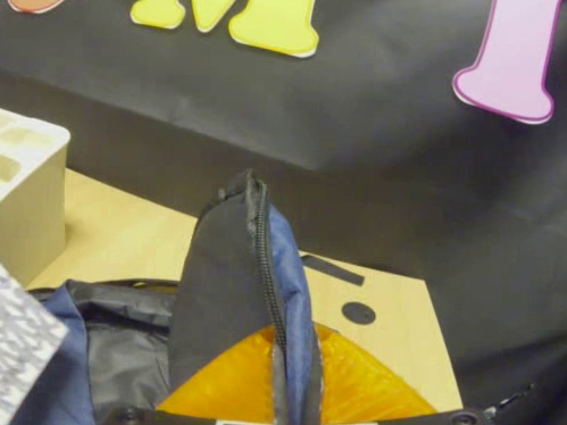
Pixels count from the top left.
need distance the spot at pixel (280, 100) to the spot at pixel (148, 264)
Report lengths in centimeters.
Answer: 35
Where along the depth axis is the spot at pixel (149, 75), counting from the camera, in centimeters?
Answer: 59
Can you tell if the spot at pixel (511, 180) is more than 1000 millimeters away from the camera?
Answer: No
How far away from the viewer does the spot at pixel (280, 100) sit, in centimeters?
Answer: 55
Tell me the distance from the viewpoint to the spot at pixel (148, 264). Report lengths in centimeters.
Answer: 54
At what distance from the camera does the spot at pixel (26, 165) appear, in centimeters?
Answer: 35
